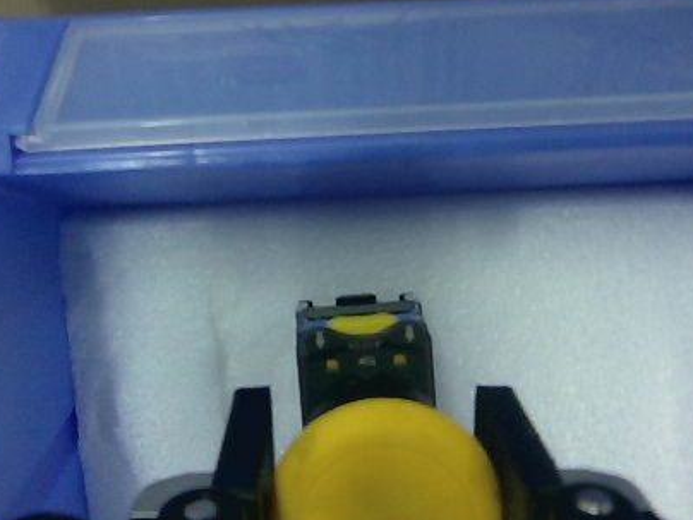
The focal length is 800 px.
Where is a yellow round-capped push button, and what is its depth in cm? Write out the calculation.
Position in the image: (383, 479)
Edges: (275, 479), (496, 479)
Span in the image = 496 - 275 = 221 px
Real span ≈ 3.6 cm
Depth = focal length × real span / span in the image = 800 × 3.6 / 221 = 13.0 cm
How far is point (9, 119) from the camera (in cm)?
15.8
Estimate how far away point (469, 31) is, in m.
0.17
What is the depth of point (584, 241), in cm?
19.7
